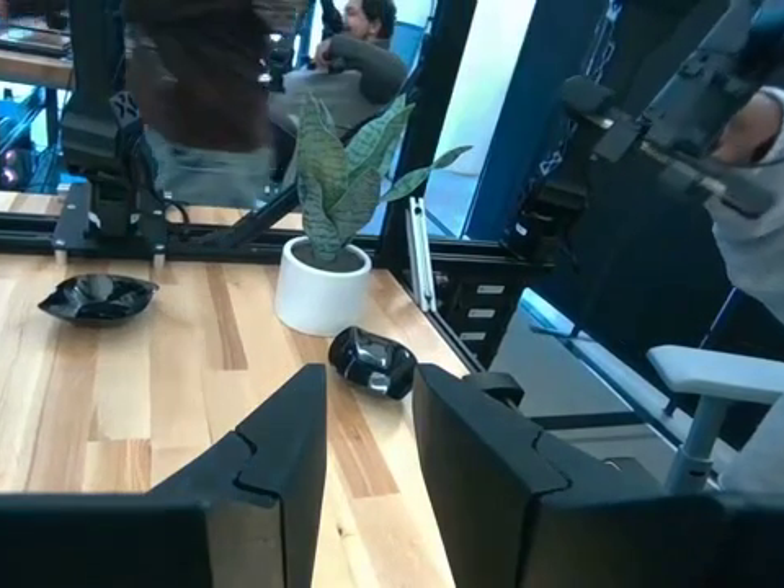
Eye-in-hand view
> How far in the gripper's pointing direction does the plant seen at (338, 180) lie beyond the fingertips in m? No need to be exact.
0.41 meters
